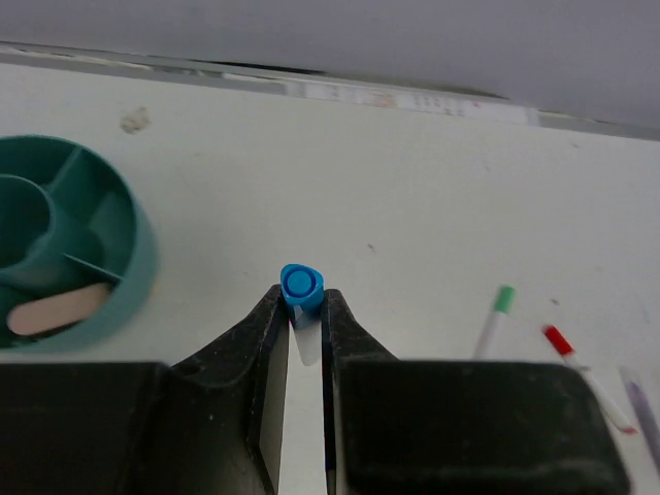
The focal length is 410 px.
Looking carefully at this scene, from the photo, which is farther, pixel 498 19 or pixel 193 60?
pixel 193 60

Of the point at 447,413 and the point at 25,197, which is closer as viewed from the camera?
the point at 447,413

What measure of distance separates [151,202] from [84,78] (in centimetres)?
15.2

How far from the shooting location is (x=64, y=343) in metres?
0.264

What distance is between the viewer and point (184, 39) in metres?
0.429

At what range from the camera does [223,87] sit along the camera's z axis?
0.438 m

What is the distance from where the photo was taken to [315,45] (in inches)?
17.53

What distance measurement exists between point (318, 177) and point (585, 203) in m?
0.319

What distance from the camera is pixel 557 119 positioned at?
51.2 centimetres

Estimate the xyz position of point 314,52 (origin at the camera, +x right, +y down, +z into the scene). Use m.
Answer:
(-0.009, -0.224, 0.453)

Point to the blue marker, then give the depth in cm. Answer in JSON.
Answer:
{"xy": [302, 282], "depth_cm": 12.8}

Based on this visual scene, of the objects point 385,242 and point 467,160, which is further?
point 467,160

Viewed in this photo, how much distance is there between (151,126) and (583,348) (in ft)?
1.630

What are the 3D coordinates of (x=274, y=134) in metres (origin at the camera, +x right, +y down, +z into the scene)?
(-0.050, -0.122, 0.425)

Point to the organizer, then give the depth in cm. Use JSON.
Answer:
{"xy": [139, 258], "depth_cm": 29.1}

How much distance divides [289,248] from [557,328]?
11.41 inches

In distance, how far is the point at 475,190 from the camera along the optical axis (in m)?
0.449

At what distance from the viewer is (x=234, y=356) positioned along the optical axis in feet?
0.276

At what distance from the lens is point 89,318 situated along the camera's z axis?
254mm
